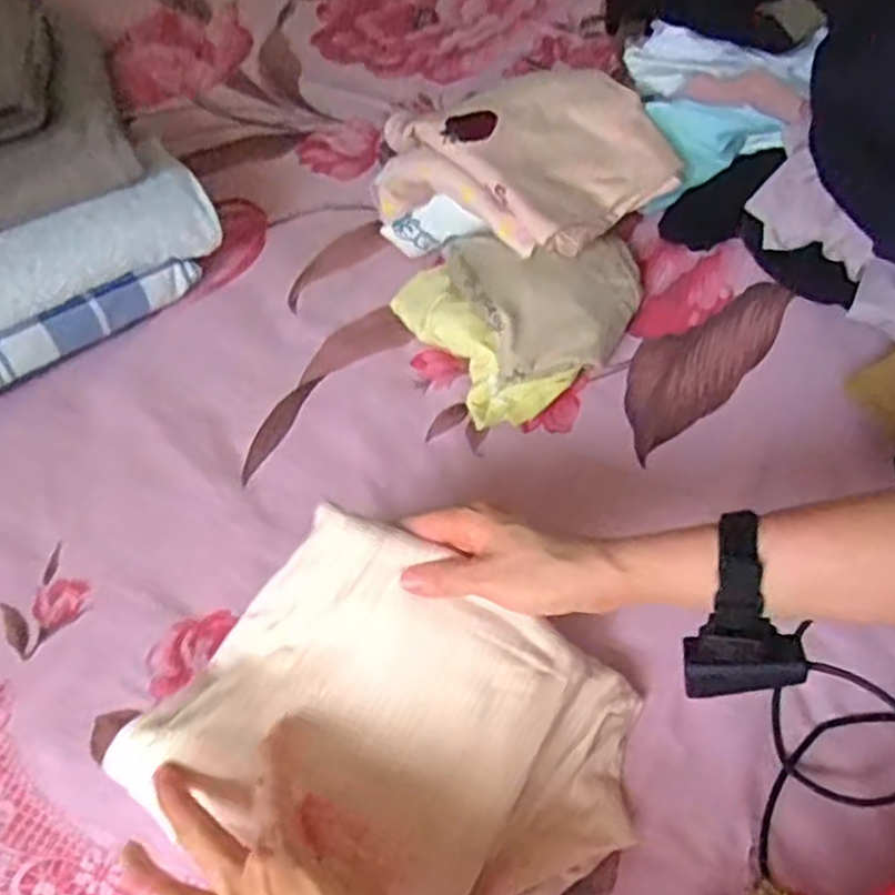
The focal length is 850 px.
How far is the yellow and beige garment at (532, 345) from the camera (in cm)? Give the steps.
Endpoints: (453, 357), (623, 240)
Physical span ≈ 18.6 cm
Span in pixels = sqrt((623 - 453)^2 + (357 - 240)^2) = 206 px
Distance = focal length * physical span / span in pixels = 850 * 18.6 / 206 = 76.7 cm
